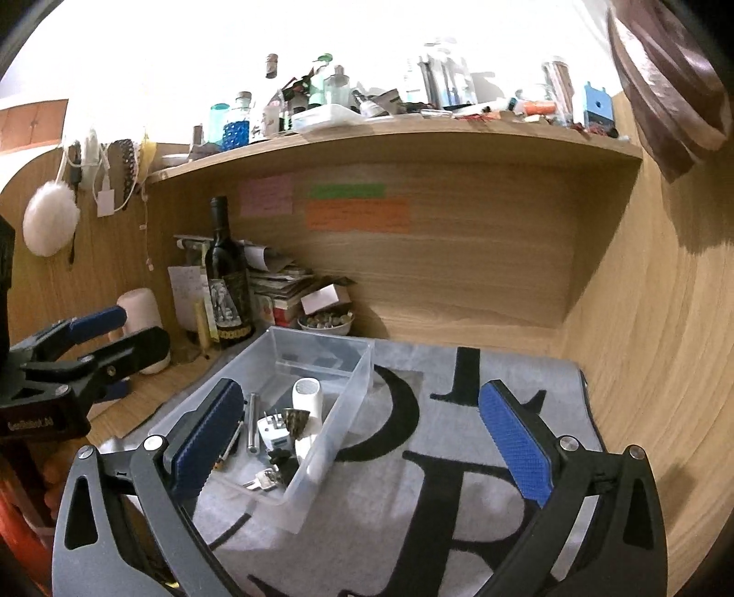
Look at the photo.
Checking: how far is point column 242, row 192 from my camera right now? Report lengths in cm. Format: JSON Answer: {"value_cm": 58.2}
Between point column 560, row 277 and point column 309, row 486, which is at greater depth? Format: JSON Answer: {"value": "point column 560, row 277"}
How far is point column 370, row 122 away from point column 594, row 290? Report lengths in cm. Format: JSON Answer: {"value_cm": 39.0}
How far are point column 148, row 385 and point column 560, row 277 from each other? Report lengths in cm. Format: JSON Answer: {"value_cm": 77.5}
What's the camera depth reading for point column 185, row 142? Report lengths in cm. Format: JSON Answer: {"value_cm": 47.1}
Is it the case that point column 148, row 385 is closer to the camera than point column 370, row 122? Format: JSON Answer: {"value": false}
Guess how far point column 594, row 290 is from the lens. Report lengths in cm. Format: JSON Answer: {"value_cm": 31.9}
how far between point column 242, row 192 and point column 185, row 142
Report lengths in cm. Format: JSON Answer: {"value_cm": 19.5}
